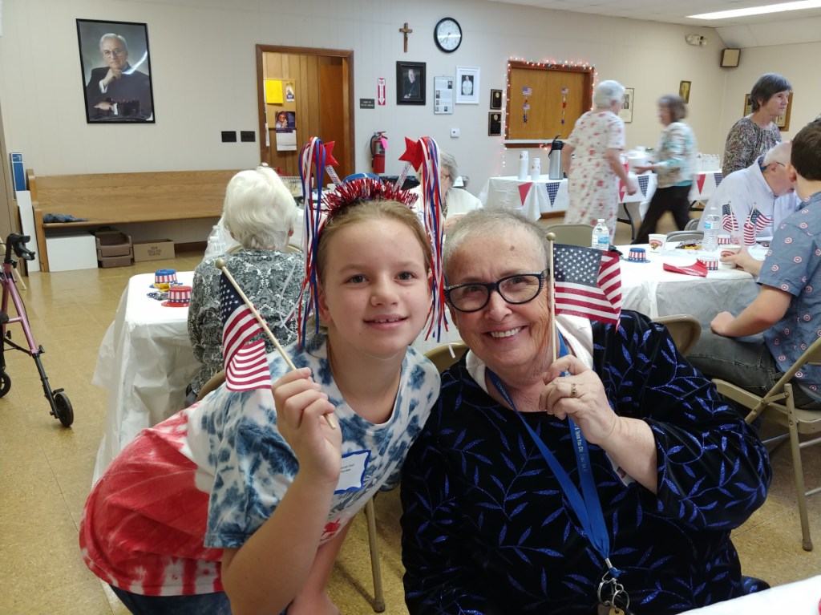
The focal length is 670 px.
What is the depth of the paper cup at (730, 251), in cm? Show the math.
Endpoints: (729, 244), (729, 269)
Actual span ≈ 12.8 cm
Span in the image = 269 − 244 = 25 px
Distance = focal length × actual span ÷ span in the image = 670 × 12.8 ÷ 25 = 343.0 cm
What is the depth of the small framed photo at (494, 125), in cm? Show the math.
Endpoints: (494, 111), (494, 136)
Actual span ≈ 39.1 cm
Span in the image = 136 − 111 = 25 px
Distance = focal length × actual span ÷ span in the image = 670 × 39.1 ÷ 25 = 1047.9 cm
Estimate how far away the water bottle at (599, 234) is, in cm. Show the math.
Endpoints: (603, 218), (600, 249)
Actual span ≈ 16.6 cm
Span in the image = √((603 − 600)² + (249 − 218)²) = 31 px
Distance = focal length × actual span ÷ span in the image = 670 × 16.6 ÷ 31 = 358.8 cm
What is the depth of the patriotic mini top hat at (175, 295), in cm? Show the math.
Endpoints: (162, 303), (189, 303)
Actual span ≈ 11.2 cm
Span in the image = 189 − 162 = 27 px
Distance = focal length × actual span ÷ span in the image = 670 × 11.2 ÷ 27 = 277.9 cm
